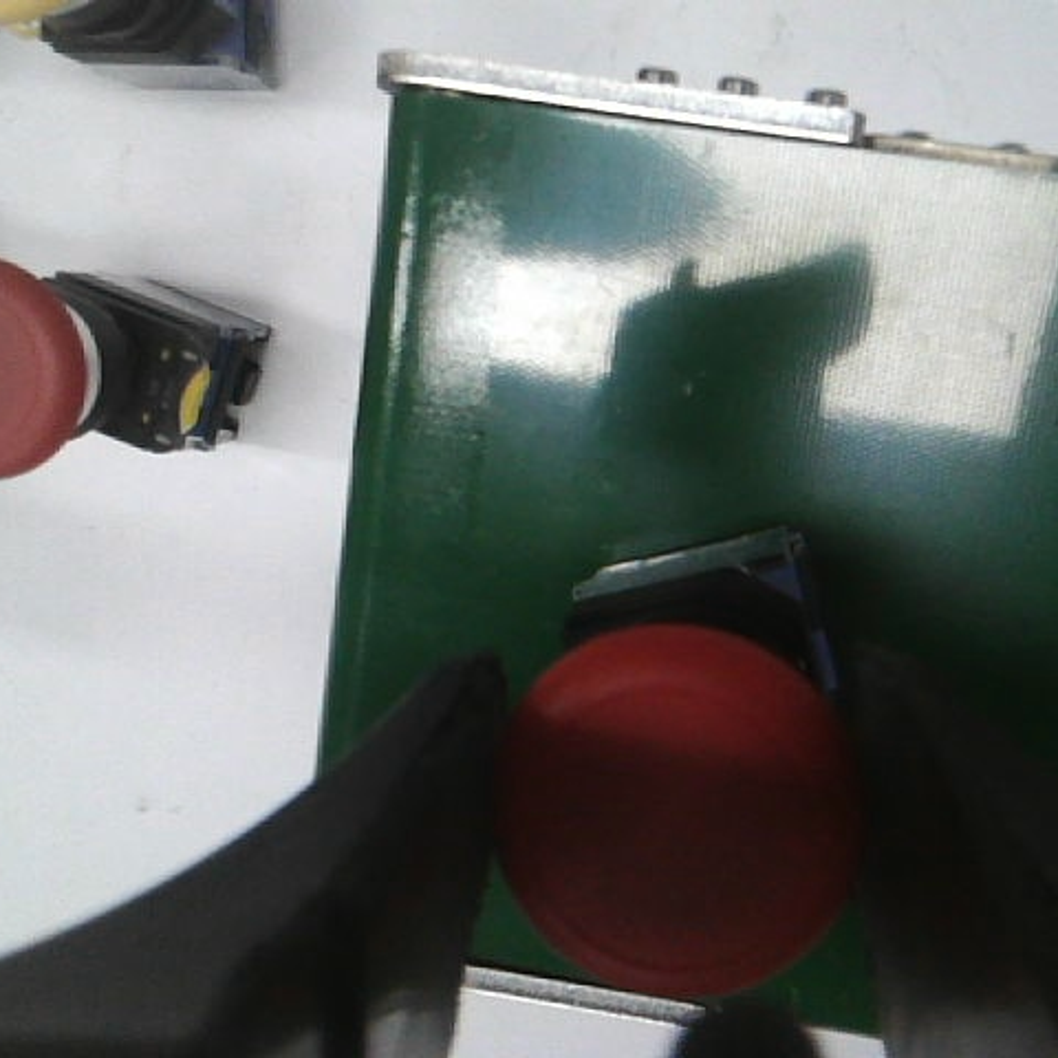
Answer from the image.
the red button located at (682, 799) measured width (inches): 1.5
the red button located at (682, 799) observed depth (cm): 11.3
